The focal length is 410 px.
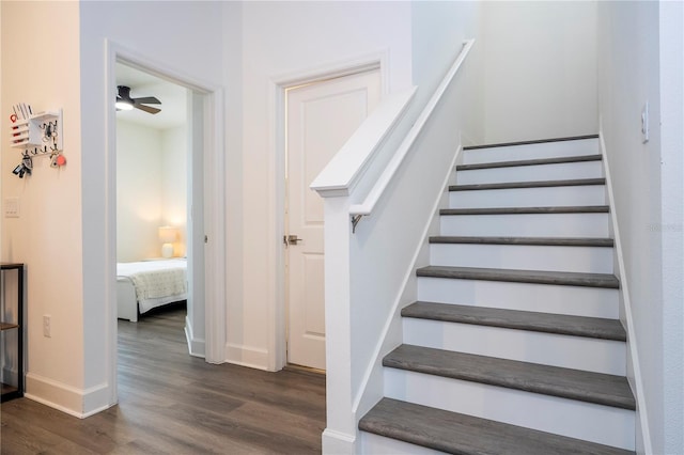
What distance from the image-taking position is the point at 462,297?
215 centimetres

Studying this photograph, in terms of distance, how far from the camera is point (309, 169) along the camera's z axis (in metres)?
2.95

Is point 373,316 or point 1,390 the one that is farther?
point 1,390

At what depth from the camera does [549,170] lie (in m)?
2.76

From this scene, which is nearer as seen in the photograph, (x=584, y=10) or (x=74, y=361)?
(x=74, y=361)

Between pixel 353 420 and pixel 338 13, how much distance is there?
2.49 meters

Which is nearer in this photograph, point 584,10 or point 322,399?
point 322,399

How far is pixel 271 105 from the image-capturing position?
117 inches

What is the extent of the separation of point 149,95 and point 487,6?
4.31 meters

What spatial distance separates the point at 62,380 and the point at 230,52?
249 centimetres

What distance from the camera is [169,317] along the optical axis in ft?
15.6

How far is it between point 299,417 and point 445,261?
1.20m

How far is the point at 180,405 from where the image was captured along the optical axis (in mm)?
2348

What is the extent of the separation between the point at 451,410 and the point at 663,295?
1.00 metres

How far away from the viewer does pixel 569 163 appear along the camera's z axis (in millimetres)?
2709

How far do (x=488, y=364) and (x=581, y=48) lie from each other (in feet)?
12.5

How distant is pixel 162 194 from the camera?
7.31 m

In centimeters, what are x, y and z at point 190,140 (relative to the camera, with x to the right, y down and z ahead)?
(-129, -74, 347)

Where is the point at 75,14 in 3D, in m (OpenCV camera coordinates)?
(-1.47, -1.18, 2.24)

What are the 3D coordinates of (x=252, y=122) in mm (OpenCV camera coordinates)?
(-669, -789, 3049)

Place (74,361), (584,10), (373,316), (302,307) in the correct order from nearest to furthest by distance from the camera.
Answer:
(373,316)
(74,361)
(302,307)
(584,10)

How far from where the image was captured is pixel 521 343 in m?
1.81

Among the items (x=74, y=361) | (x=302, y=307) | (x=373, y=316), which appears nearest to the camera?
(x=373, y=316)
